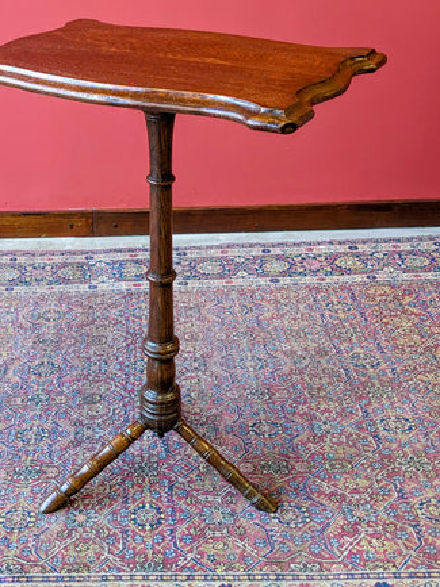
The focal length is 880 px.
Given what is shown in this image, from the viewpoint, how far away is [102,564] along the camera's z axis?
194cm

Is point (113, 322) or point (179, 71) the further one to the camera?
point (113, 322)

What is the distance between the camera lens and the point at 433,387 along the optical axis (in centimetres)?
262

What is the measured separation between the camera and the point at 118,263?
10.9ft

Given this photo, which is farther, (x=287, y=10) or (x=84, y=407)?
(x=287, y=10)

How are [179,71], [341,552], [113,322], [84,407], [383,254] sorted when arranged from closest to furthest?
[179,71] → [341,552] → [84,407] → [113,322] → [383,254]

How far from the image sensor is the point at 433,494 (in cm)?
218

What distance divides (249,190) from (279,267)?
41 centimetres

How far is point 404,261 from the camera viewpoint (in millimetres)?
3385

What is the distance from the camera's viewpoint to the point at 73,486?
2080mm

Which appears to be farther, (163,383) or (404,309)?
(404,309)

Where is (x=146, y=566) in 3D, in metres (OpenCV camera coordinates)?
(-0.16, 0.61, 1.93)

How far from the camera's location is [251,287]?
3168 mm

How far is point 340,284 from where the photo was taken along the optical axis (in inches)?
126

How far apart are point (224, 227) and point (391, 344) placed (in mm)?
1012

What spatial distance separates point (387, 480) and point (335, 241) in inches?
57.9

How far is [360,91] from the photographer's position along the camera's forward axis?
11.3 feet

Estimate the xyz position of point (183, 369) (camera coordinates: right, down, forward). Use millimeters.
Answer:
(-112, 233, 2671)

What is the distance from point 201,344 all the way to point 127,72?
1.29 metres

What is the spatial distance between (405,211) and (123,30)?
1.86 metres

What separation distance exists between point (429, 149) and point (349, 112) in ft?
1.22

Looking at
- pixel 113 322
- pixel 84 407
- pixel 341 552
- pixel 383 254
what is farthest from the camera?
pixel 383 254

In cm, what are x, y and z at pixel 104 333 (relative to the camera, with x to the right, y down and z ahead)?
(-38, 13, 285)
